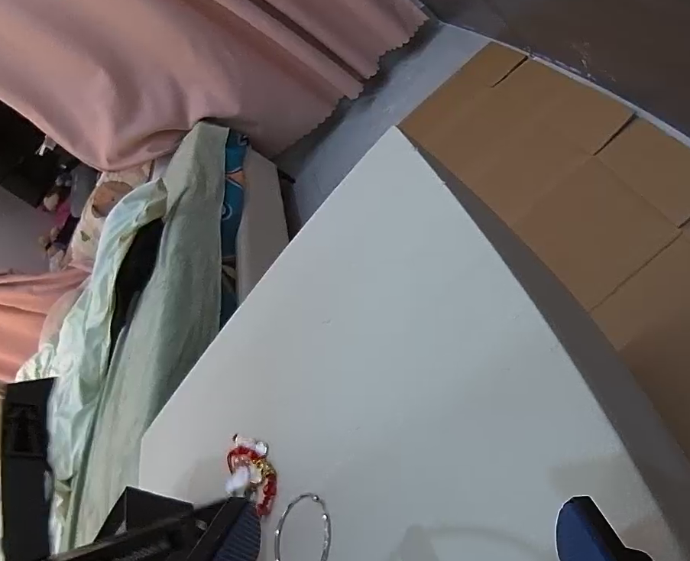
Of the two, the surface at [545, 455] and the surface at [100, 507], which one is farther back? The surface at [100, 507] lies farther out.
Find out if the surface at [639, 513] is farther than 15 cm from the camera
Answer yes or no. No.
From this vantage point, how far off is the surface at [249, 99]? Close to 157.8 cm.
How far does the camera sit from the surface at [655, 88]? About 60.1 cm.
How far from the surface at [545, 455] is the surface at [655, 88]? About 73.6 cm.
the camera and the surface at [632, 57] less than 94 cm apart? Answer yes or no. Yes.
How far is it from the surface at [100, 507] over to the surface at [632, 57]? I'd say 106.3 cm.
